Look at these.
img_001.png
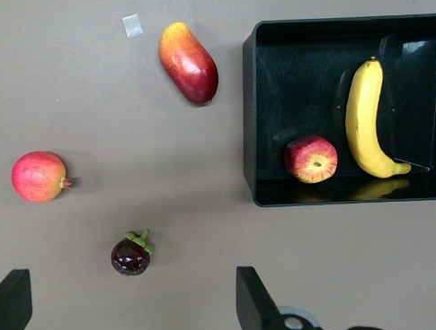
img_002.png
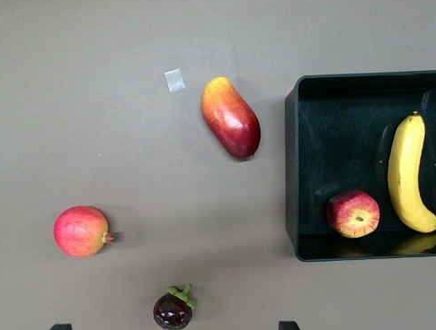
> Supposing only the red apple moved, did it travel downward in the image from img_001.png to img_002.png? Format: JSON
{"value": "yes"}
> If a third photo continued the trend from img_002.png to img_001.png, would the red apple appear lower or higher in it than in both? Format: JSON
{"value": "higher"}
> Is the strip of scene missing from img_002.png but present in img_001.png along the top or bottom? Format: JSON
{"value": "bottom"}
